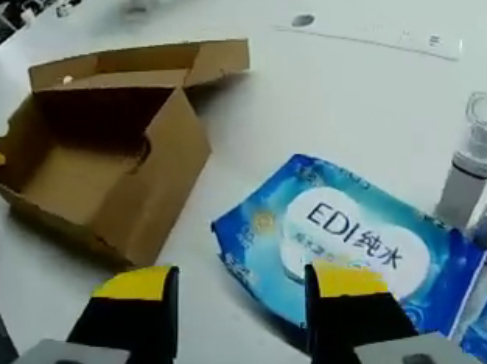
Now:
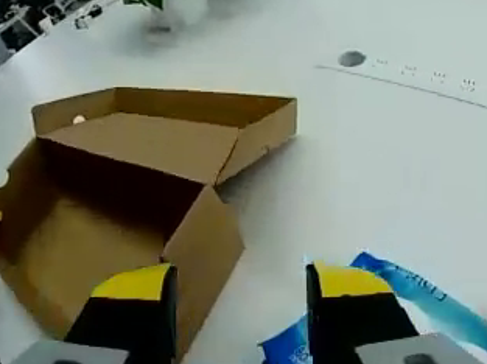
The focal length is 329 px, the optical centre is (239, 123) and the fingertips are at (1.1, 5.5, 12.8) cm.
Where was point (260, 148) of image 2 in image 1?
[218, 70]
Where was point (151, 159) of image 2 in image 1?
[131, 83]
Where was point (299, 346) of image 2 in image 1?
[245, 225]
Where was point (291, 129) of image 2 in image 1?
[245, 63]
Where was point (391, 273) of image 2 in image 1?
[320, 166]
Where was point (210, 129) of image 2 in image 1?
[178, 70]
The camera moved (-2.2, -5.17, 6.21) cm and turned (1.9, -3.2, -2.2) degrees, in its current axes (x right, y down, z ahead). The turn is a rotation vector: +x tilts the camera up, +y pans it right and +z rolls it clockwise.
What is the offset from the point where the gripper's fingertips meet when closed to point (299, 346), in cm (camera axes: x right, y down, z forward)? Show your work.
In image 1: (245, 225)
Lens distortion: too large to triangulate
Depth: about 16.0 cm
Right of the camera: about 3.5 cm
Down from the camera: about 13.2 cm
Offset = (right, down, depth) - fingertips = (3.5, 13.2, 16.0) - (1.1, 5.5, 12.8) = (2.4, 7.7, 3.2) cm
Between the fingers? no
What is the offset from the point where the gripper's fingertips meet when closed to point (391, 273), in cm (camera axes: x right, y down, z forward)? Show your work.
In image 1: (320, 166)
Lens distortion: too large to triangulate
Depth: about 18.0 cm
Right of the camera: about 9.8 cm
Down from the camera: about 9.7 cm
Offset = (right, down, depth) - fingertips = (9.8, 9.7, 18.0) - (1.1, 5.5, 12.8) = (8.7, 4.2, 5.2) cm
Between the fingers? no
